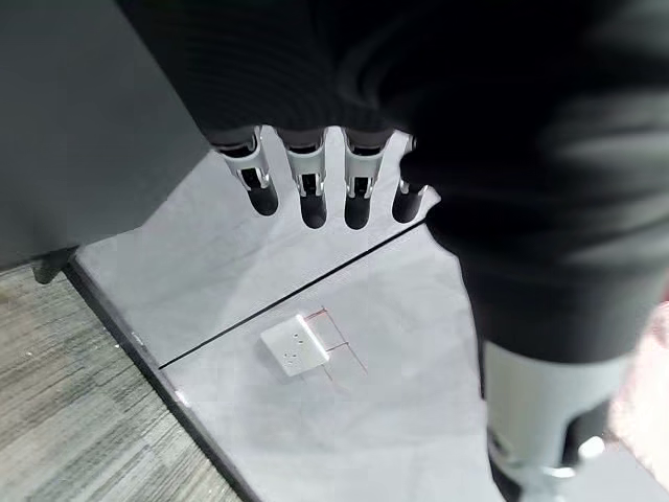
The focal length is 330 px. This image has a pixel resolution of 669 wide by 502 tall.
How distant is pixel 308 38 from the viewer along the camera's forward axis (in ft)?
0.20

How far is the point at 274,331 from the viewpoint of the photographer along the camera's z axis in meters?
0.49

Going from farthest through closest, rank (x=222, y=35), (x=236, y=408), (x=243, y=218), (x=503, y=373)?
1. (x=236, y=408)
2. (x=243, y=218)
3. (x=503, y=373)
4. (x=222, y=35)

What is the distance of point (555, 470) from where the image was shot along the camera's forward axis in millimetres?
94

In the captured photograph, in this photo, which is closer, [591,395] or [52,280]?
[591,395]

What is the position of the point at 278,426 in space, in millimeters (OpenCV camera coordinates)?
(-111, 269, 561)

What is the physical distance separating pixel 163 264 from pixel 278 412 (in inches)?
12.07

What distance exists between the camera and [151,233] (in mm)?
517

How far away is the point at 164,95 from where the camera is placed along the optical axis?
22.6 centimetres

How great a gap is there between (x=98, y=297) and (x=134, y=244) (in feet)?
0.54

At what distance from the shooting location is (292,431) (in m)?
0.55

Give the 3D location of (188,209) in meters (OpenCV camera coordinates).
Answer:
(-0.222, -0.084, 0.474)

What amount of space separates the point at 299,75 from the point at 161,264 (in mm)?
542

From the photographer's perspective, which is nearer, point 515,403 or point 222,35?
point 222,35

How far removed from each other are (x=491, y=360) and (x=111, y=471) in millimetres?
683

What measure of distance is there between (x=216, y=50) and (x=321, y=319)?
406 millimetres

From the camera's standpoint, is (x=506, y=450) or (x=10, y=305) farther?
(x=10, y=305)

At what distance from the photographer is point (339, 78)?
0.07 meters

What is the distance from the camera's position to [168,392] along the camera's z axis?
24.99 inches

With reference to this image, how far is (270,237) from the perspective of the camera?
44.2cm

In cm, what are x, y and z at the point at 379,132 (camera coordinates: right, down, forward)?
(1.1, -4.2, 10.3)

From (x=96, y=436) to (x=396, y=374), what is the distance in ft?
1.65

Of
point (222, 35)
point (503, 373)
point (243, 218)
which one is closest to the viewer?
point (222, 35)
